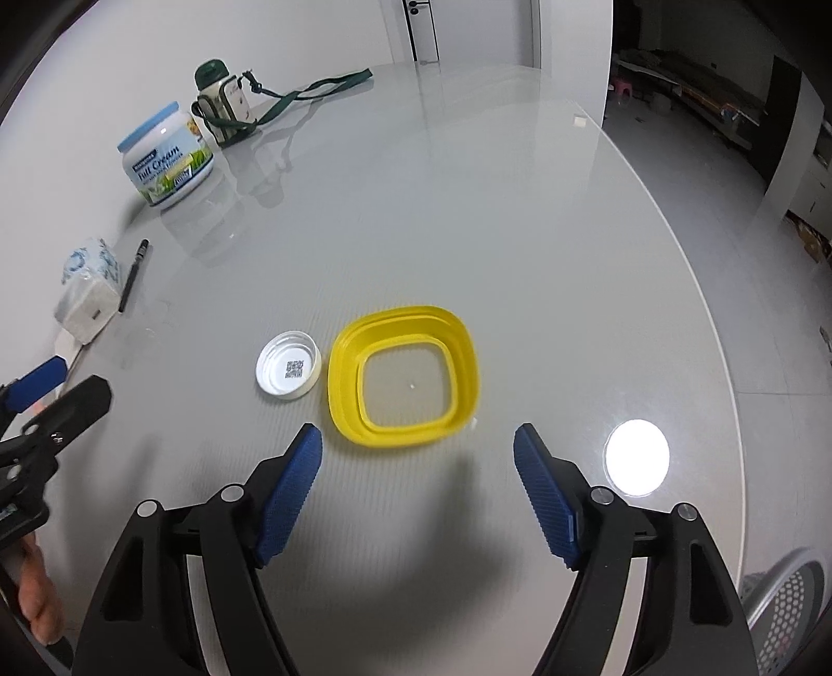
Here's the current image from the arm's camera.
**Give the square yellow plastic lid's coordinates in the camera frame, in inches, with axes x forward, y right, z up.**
(6.7, -1.0, 0.4)

